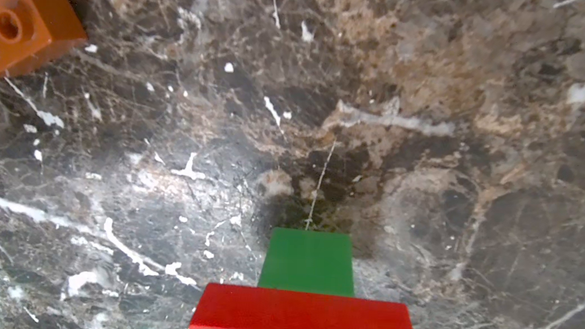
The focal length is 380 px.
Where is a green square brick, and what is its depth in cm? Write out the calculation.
Pixel: (308, 258)
Edges: (265, 256), (351, 266)
Span in pixels = √((351 - 265)² + (266 - 256)²) = 87 px
Physical span ≈ 3.1 cm
Distance from the camera = focal length × physical span / span in pixels = 380 × 3.1 / 87 = 13.5 cm
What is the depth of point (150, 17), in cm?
13.2
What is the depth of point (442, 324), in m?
0.17
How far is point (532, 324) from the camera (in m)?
0.16
